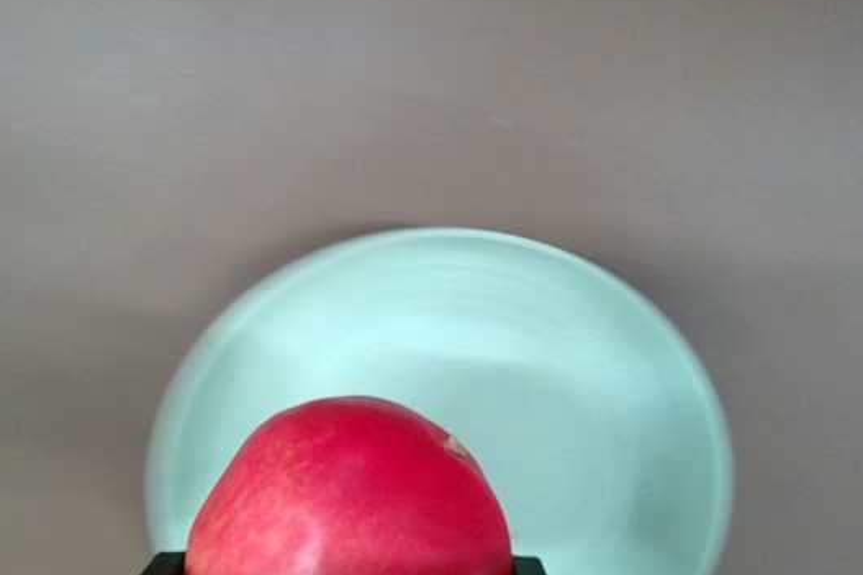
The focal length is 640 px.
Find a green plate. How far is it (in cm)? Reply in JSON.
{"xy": [582, 403], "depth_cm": 26.5}
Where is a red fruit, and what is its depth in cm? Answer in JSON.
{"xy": [349, 556], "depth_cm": 11.9}
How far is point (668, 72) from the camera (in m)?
0.237
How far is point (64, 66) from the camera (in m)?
0.237
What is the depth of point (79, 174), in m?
0.248
